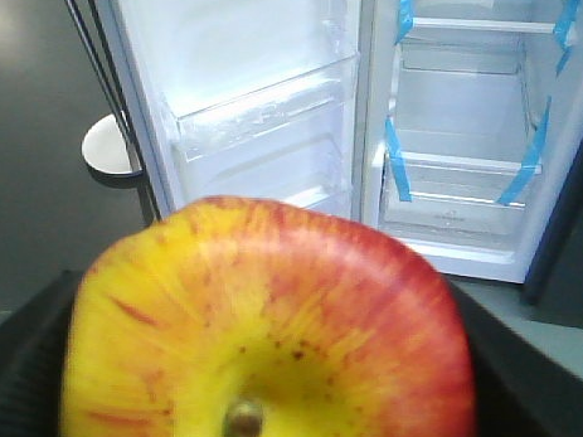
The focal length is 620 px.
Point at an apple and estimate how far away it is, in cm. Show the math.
Pixel: (267, 345)
Opposite edges: (68, 341), (466, 341)
Apparent size = 466 - 68 = 398 px
Actual size ≈ 5.7 cm
Depth = focal length × actual size / apparent size = 620 × 5.7 / 398 = 8.9 cm
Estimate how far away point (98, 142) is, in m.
1.855
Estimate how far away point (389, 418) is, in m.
0.084
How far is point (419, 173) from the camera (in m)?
1.276
